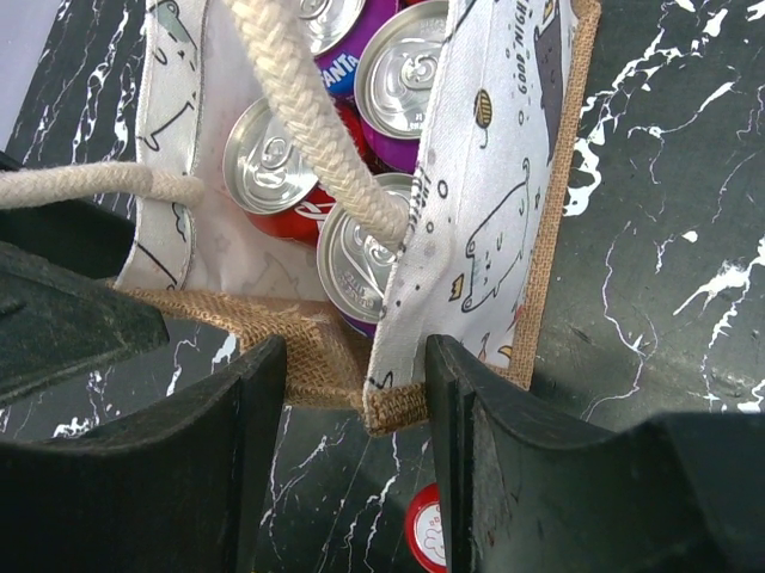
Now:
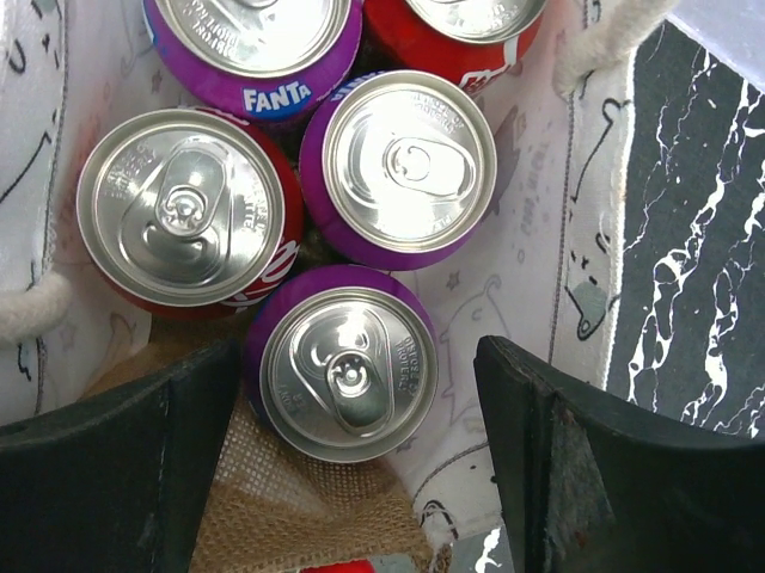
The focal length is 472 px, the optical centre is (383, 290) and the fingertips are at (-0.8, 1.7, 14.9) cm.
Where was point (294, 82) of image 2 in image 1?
[342, 54]
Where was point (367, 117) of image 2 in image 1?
[388, 52]
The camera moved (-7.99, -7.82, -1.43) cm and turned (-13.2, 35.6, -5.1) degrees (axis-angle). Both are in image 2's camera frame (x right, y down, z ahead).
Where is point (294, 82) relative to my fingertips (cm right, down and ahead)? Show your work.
Same point in image 1: (342, 54)
Lens distortion: small
Without the rotation = (342, 54) rotated by (13.2, -35.6, 5.1) degrees = (-28, -243)
Shift in y = -243 - 82 = -325 px
Pixels from centre = -243 - 290 = -533 px
Depth = (focal length × move down - pixels from centre × move ahead) / shift = (472 × (-7.82) - (-533) × (-1.43)) / (-325) = (-3691.04 - 762.19) / (-325) = -4453.23 / (-325) = 13.7 cm
Right of the camera = (x - centre x) × depth / focal length = (294 - 383) × 13.7 / 472 = -2.6 cm
Down from the camera = (y - centre y) × depth / focal length = (82 - 290) × 13.7 / 472 = -6.0 cm
Offset = (right, down, depth) - fingertips = (-2.6, -6.0, 13.7) - (-0.8, 1.7, 14.9) = (-1.8, -7.7, -1.2) cm
If I closed now, would that point be between the fingertips? no
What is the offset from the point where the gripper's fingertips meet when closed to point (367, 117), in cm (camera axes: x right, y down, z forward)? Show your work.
Same point in image 1: (388, 52)
Lens distortion: small
Without the rotation = (388, 52) rotated by (13.2, -35.6, 5.1) degrees = (59, -202)
Shift in y = -202 - 117 = -319 px
Pixels from centre = -202 - 290 = -492 px
Depth = (focal length × move down - pixels from centre × move ahead) / shift = (472 × (-7.82) - (-492) × (-1.43)) / (-319) = (-3691.04 - 703.56) / (-319) = -4394.6 / (-319) = 13.8 cm
Right of the camera = (x - centre x) × depth / focal length = (367 - 383) × 13.8 / 472 = -0.5 cm
Down from the camera = (y - centre y) × depth / focal length = (117 - 290) × 13.8 / 472 = -5.1 cm
Offset = (right, down, depth) - fingertips = (-0.5, -5.1, 13.8) - (-0.8, 1.7, 14.9) = (0.3, -6.8, -1.1) cm
If I closed now, would that point be between the fingertips? no
